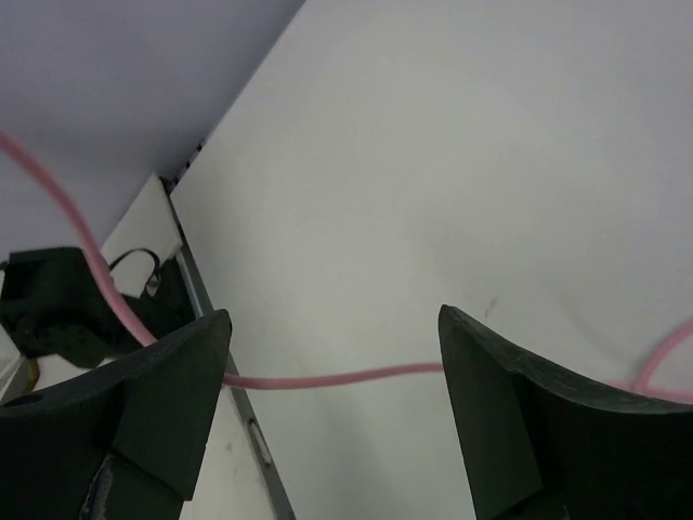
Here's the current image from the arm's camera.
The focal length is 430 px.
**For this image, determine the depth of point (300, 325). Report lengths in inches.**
13.0 inches

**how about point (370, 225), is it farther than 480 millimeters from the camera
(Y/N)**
N

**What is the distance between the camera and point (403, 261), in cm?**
28.6 centimeters

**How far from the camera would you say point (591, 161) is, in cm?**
22.7 centimeters

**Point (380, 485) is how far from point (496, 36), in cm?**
30.4 centimeters

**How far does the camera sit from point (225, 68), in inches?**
22.2 inches

